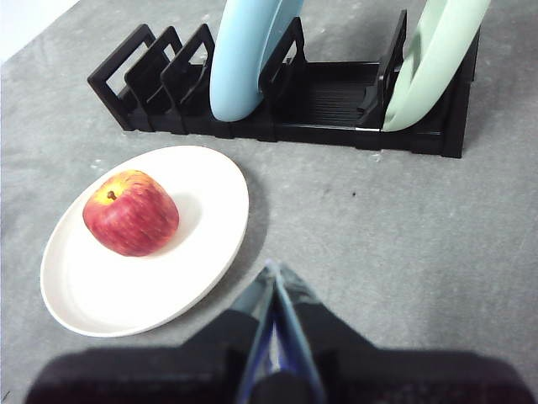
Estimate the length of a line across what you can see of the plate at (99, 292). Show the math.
True size ≈ 19.8 cm
Edge pixels: (52, 315), (239, 169)
Apparent size = sqrt((239 - 52)^2 + (315 - 169)^2) = 237 px
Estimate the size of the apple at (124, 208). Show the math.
True size ≈ 7.4 cm
Edge pixels: (101, 185), (162, 246)
Apparent size = sqrt((162 - 101)^2 + (246 - 185)^2) = 86 px
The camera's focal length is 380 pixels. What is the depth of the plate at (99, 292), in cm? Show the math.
Distance from the camera = focal length * true size / apparent size = 380 * 19.8 / 237 = 31.7 cm
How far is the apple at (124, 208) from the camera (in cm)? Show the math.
Distance from the camera = focal length * true size / apparent size = 380 * 7.4 / 86 = 32.7 cm
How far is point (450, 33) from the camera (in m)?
0.220
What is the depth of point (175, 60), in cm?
41.4
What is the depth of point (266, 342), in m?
0.107
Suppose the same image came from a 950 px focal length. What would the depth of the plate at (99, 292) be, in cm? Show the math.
Distance from the camera = focal length * true size / apparent size = 950 * 19.8 / 237 = 79.4 cm
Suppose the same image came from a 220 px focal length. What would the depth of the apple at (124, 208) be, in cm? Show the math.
Distance from the camera = focal length * true size / apparent size = 220 * 7.4 / 86 = 18.9 cm
